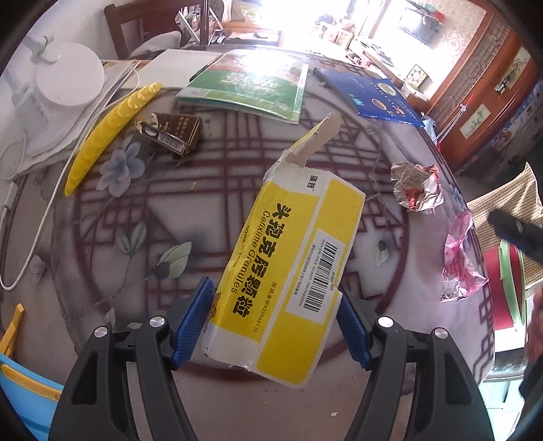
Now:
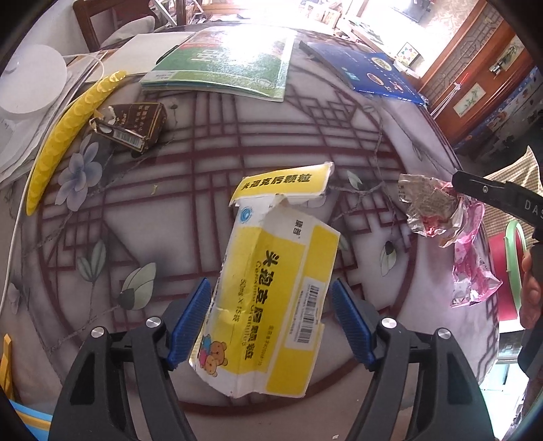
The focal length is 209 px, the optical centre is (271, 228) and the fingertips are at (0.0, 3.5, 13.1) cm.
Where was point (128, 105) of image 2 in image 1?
[170, 115]
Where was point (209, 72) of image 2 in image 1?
[237, 94]
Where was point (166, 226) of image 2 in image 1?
[202, 214]
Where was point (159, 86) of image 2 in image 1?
[194, 101]
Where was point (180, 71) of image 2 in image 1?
[212, 90]
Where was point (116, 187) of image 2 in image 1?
[159, 181]
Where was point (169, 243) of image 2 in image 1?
[204, 227]
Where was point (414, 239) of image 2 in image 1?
[405, 242]
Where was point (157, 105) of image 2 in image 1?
[196, 118]
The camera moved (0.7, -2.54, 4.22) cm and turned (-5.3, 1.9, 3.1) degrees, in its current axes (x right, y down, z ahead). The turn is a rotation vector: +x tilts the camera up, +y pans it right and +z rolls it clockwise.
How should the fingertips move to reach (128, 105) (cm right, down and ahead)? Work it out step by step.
Match in image 1: (170, 115)
Lens distortion: too large to triangulate
Estimated depth ≈ 14.7 cm
Right of the camera ≈ -14.5 cm
Down from the camera ≈ -12.5 cm
Offset = (right, down, depth) - fingertips = (-14.5, -12.5, 14.7) - (0.0, 3.5, 13.1) = (-14.5, -16.0, 1.6) cm
If I closed now, would that point be between the fingertips? no
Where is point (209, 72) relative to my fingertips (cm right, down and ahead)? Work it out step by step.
Match in image 1: (237, 94)
Lens distortion: too large to triangulate
Estimated depth ≈ 19.3 cm
Right of the camera ≈ -7.6 cm
Down from the camera ≈ -18.9 cm
Offset = (right, down, depth) - fingertips = (-7.6, -18.9, 19.3) - (0.0, 3.5, 13.1) = (-7.6, -22.4, 6.2) cm
If I closed now, would that point be between the fingertips? no
